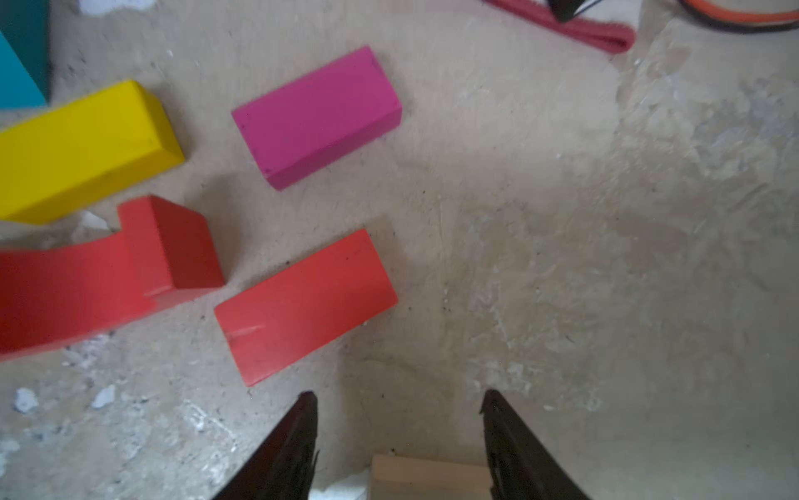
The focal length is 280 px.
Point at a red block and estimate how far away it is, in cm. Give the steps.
Location: (334, 290)
Edges: (230, 348), (382, 266)
Size in pixels = √((382 - 230)² + (348 - 266)²) = 173 px
Real size ≈ 5.9 cm
Depth = focal length × real size / size in pixels = 280 × 5.9 / 173 = 9.5 cm
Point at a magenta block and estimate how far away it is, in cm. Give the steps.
Location: (337, 108)
Edges: (251, 153), (389, 80)
Size in pixels = √((389 - 251)² + (153 - 80)²) = 156 px
Real size ≈ 6.0 cm
Depth = focal length × real size / size in pixels = 280 × 6.0 / 156 = 10.8 cm
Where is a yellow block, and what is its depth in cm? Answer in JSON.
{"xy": [73, 155], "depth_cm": 10.1}
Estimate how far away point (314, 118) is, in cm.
10.9
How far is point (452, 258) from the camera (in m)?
0.124
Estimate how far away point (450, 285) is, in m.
0.122
